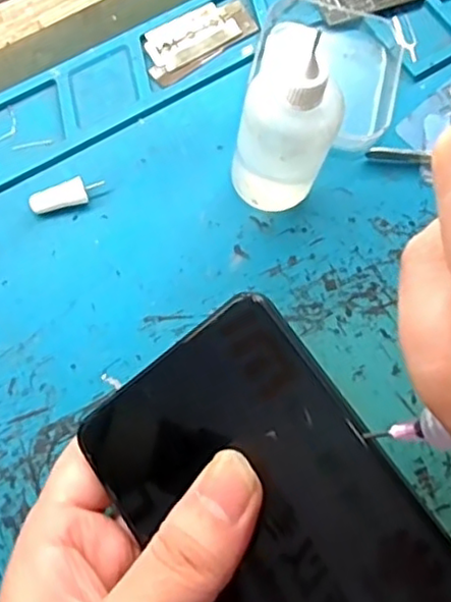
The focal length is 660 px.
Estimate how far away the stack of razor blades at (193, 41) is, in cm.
30.4
